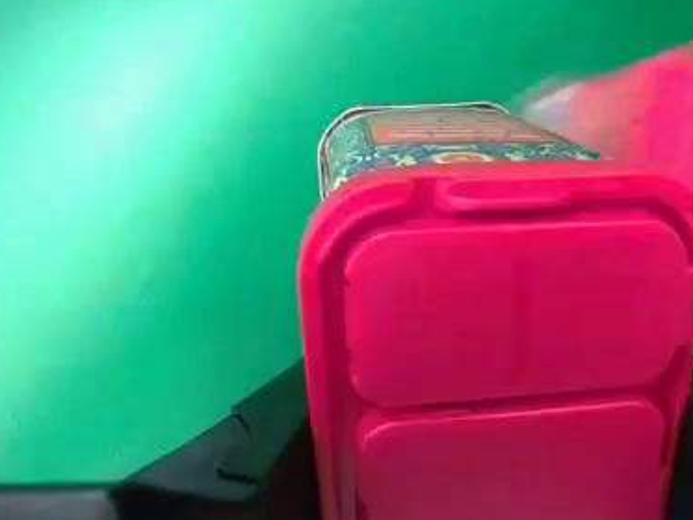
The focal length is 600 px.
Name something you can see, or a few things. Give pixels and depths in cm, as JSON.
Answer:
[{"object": "red-lidded tin", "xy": [500, 368], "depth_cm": 6.8}]

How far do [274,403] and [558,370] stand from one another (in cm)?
3.6

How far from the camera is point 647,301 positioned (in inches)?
2.60

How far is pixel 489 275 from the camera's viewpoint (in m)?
0.064

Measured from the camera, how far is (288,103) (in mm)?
204

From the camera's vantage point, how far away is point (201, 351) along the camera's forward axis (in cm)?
22.1

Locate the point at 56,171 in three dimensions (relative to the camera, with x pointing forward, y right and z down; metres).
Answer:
(0.203, -0.091, -0.028)

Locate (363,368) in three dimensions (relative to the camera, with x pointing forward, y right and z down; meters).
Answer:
(0.068, 0.002, 0.012)

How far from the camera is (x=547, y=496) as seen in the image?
0.243ft

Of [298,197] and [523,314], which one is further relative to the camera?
[298,197]

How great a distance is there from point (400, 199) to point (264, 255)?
0.155 meters

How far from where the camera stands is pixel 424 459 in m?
0.071

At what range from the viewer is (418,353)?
6.7 centimetres

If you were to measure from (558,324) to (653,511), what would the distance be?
0.033 metres

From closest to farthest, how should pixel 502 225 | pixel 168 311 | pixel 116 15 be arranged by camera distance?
pixel 502 225, pixel 116 15, pixel 168 311

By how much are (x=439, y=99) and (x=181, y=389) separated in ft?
0.451

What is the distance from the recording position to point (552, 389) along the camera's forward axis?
0.069 metres

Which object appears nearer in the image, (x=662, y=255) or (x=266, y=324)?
(x=662, y=255)
